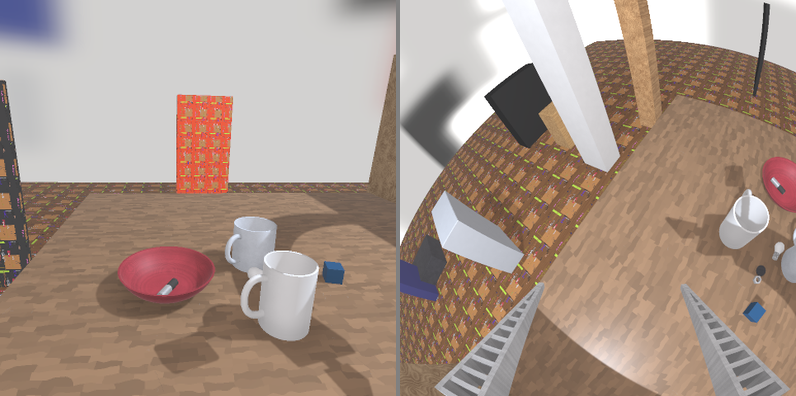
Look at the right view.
Input: Tell me: the coin at pixel (760, 270) or the battery at pixel (778, 186), which is nearer the camera? Return JSON.
Output: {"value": "coin"}
Input: How far off is the mug at pixel (747, 218) from whoever took this picture (m)? Return JSON.
Output: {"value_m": 0.32}
Input: When you look at this picture and think about how far things are from the camera, which would you say is nearer, the bulb at pixel (778, 250) or the spot at (744, 340)? Return JSON.
Output: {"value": "spot at (744, 340)"}
Input: what is distance of the spot at (658, 234) to the camera
(Unit: m) Return JSON.
Output: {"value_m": 0.40}
Input: Where along the depth axis is the block at pixel (754, 312), counting from the camera (m)? Return JSON.
Output: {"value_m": 0.23}
Input: What's the distance from my viewpoint to the spot at (651, 162) (m)? Return JSON.
Output: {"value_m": 0.50}
Input: For my depth test, please say which of the spot at (544, 374) and the spot at (439, 208) is the farther object. Return JSON.
Output: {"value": "spot at (439, 208)"}
Input: In terms of distance from the camera, does the spot at (586, 212) exceed the spot at (761, 190)? Return JSON.
Output: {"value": true}
